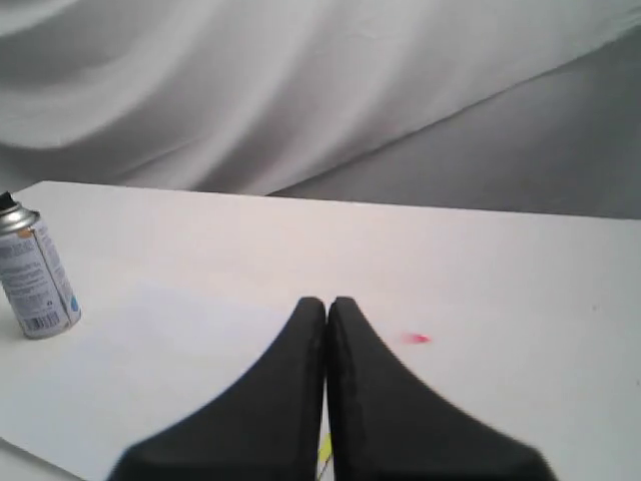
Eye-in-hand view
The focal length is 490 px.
If I wanted my jaws lined up with the paper at pixel x=151, y=372, how far would I slide sideways? Roughly is fine. Use a full sentence. In the left-right direction, the paper at pixel x=151, y=372 is displaced from the claw by 6 inches left.
up or down, tool frame, gripper line to the paper at pixel x=151, y=372, how far
Roughly is fine. Use a full sentence. The up/down move of the end effector in its own frame that lines it up with the paper at pixel x=151, y=372 is 9 inches down.
What's the approach distance from the fingertips to the paper at pixel x=151, y=372? Roughly is fine. Use a full sentence. The axial distance from the jaws to the paper at pixel x=151, y=372 is 12 inches.
